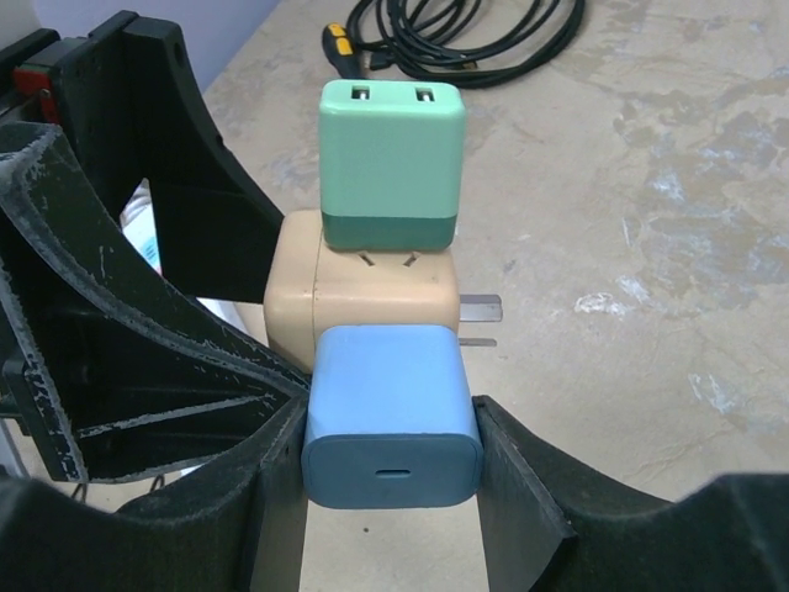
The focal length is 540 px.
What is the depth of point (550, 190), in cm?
36.3
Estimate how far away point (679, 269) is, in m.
0.303
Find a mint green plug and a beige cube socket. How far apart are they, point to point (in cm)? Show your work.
Mint green plug: at (390, 120), depth ≈ 14.1 cm
Beige cube socket: at (332, 289), depth ≈ 15.5 cm
Difference in the image plane ≈ 4.7 cm
Depth difference = 15.5 − 14.1 = 1.4 cm
Total distance = √(difference in the image plane² + depth difference²) = √(4.7² + 1.4²) = 4.9 cm
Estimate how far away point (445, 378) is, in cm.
13.4
